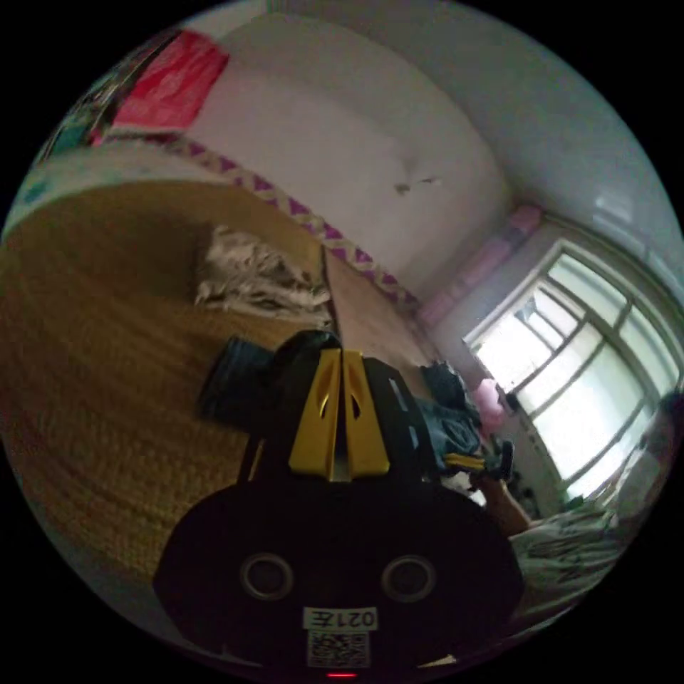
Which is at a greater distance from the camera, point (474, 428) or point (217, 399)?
point (474, 428)

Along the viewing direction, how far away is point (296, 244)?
~0.886 m

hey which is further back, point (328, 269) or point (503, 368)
point (503, 368)

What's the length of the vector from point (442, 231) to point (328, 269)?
~1.255 m

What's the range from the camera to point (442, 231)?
~1.500 m

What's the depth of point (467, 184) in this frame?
~1.196 m

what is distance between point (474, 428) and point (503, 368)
~0.930 m

